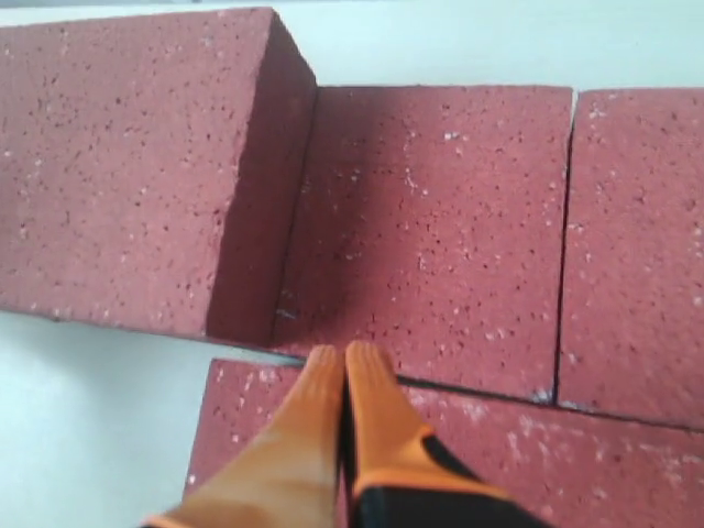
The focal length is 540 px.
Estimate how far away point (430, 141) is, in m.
0.223
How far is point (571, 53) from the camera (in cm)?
25.6
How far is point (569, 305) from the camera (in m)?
0.190
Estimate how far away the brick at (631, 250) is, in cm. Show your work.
Physical span ≈ 11.7 cm
Edges: (631, 90), (631, 415)
Apparent span = 415 − 90 = 325 px
Distance = focal length × physical span ÷ apparent span = 540 × 11.7 ÷ 325 = 19.4 cm
